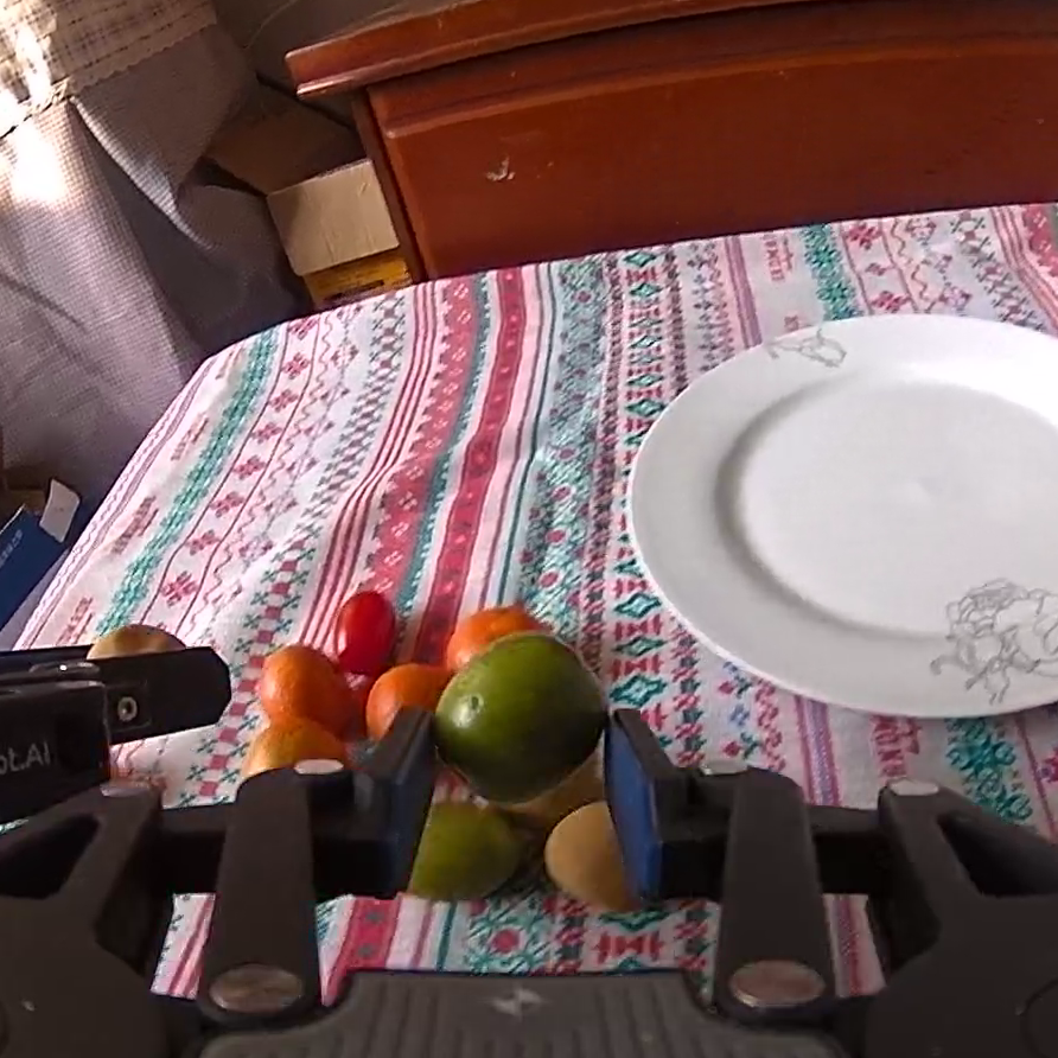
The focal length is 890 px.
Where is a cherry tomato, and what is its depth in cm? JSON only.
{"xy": [364, 628], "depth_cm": 28.7}
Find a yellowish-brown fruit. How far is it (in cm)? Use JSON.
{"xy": [586, 848], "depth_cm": 19.3}
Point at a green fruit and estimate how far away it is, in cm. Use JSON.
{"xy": [517, 712], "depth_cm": 14.0}
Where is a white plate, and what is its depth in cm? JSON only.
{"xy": [921, 530], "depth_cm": 26.6}
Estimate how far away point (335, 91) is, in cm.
42.6
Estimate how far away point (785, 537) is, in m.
0.280
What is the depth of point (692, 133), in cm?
41.6
